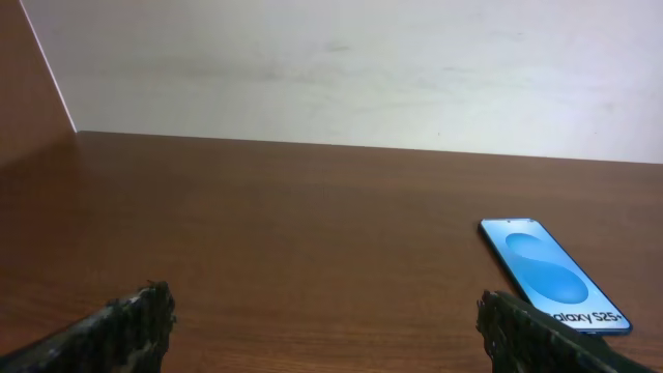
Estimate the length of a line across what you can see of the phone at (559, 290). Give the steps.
Physical size: about 15.8 cm
Opposite edges: (494, 219), (598, 333)
Apparent size = sqrt((598 - 494)^2 + (333 - 219)^2) = 154 px
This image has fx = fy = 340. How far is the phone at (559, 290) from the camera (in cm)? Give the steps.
Depth = focal length * physical size / apparent size = 340 * 15.8 / 154 = 34.9 cm
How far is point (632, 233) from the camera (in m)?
0.41
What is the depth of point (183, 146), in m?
0.61
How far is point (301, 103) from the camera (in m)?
0.60
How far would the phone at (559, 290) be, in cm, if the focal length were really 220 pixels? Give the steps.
Depth = focal length * physical size / apparent size = 220 * 15.8 / 154 = 22.6 cm
